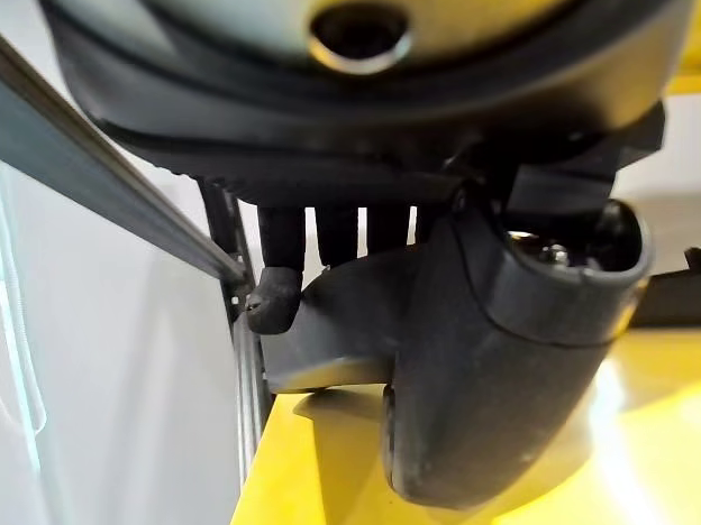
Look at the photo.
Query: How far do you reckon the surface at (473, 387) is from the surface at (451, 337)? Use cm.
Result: 1.0 centimetres.
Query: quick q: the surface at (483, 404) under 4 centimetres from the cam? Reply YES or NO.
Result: NO.
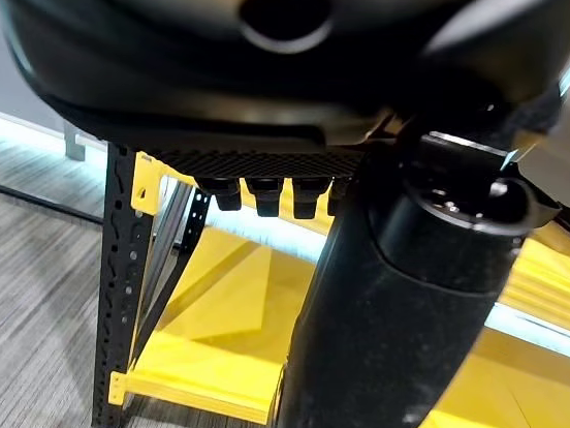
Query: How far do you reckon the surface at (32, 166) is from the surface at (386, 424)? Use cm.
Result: 135.8 centimetres.
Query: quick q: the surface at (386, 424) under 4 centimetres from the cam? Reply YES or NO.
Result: NO.
